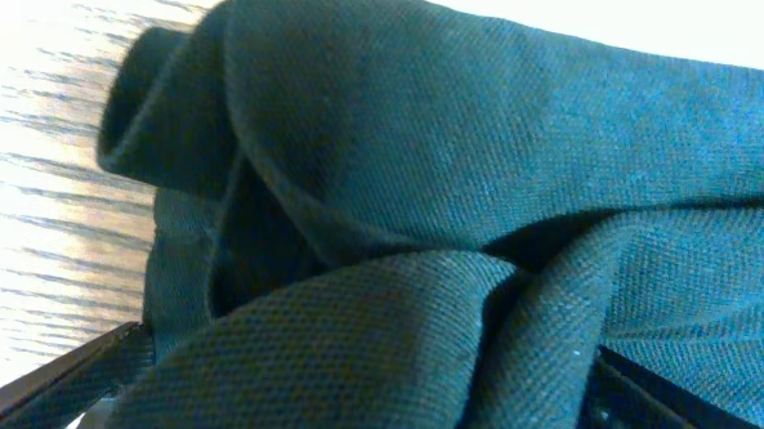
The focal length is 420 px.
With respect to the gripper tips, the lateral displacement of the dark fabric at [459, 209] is 20 mm to the right.
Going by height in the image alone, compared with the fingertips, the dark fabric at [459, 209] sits higher.
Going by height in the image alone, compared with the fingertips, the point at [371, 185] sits higher.
